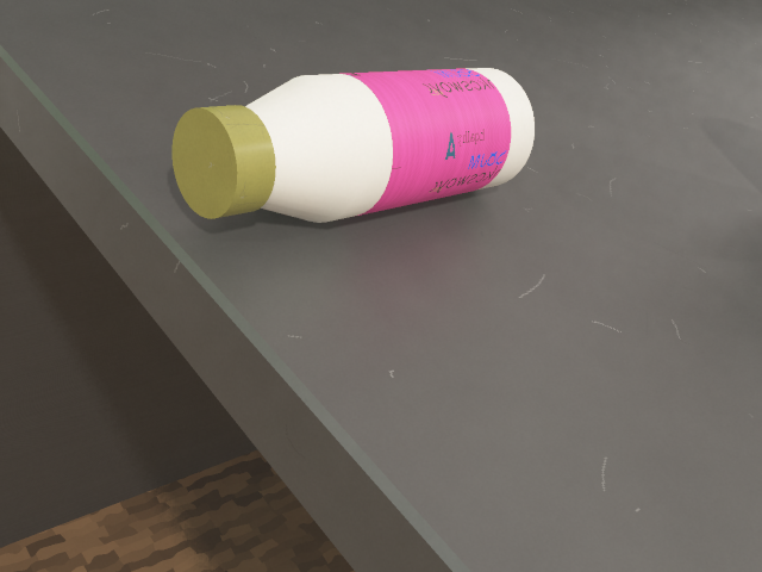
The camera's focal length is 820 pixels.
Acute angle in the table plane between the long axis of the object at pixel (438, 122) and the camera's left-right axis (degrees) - 44 deg
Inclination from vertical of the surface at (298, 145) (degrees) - 37 deg
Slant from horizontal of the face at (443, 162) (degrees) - 80 deg
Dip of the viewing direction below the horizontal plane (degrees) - 32 deg
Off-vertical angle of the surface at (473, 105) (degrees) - 55 deg
